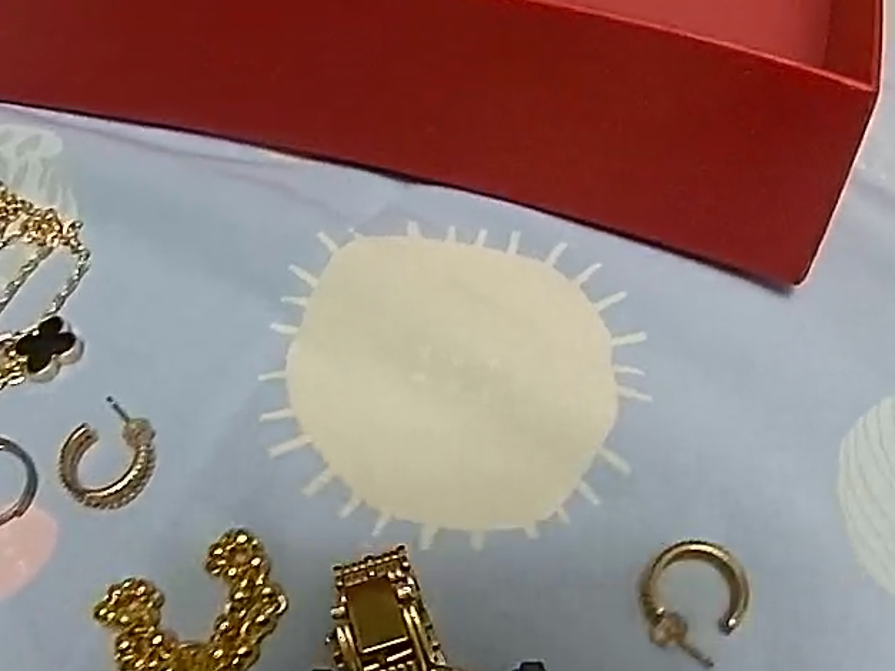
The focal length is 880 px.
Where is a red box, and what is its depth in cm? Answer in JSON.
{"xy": [488, 30], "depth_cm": 13.8}
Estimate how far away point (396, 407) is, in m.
0.154
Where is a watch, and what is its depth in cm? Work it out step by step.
Pixel: (386, 643)
Edge pixels: (337, 661), (431, 628)
Span in the image = √((431 − 337)² + (661 − 628)²) = 100 px
Actual span ≈ 1.4 cm
Distance from the camera = focal length × actual span ÷ span in the image = 880 × 1.4 ÷ 100 = 12.3 cm
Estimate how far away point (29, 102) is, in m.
0.200
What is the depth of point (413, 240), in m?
0.169
